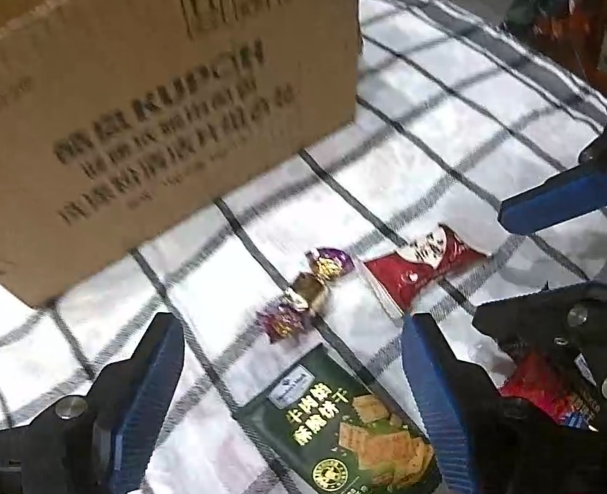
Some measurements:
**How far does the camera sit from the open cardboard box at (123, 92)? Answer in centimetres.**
16.2 cm, roughly.

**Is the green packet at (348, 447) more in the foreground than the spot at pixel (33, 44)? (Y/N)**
N.

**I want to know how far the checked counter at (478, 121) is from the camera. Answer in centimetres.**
The camera is 27.5 cm from the checked counter at (478, 121).

